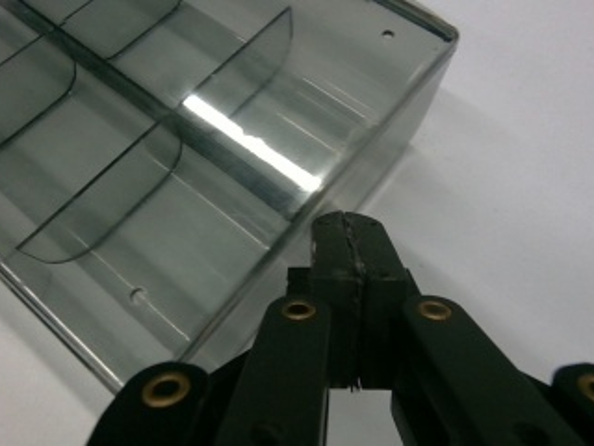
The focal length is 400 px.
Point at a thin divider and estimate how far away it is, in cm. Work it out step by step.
Location: (78, 227)
Endpoints: (40, 260), (176, 139)
Apparent size = √((176 − 40)² + (260 − 139)²) = 182 px
Physical size ≈ 6.6 cm
Depth = focal length × physical size ÷ apparent size = 400 × 6.6 ÷ 182 = 14.5 cm
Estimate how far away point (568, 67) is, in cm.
18.1
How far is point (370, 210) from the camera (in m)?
0.152
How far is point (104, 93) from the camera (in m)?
0.169
